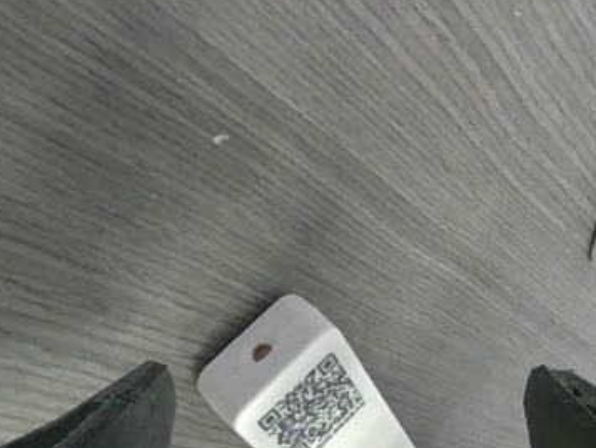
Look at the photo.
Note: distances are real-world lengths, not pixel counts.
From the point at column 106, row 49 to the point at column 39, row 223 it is 4 cm.
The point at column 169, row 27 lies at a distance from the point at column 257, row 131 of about 3 cm.
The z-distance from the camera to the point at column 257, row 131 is 16 cm.
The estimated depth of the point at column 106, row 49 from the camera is 14 cm.
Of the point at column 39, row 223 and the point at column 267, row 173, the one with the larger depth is the point at column 267, row 173.
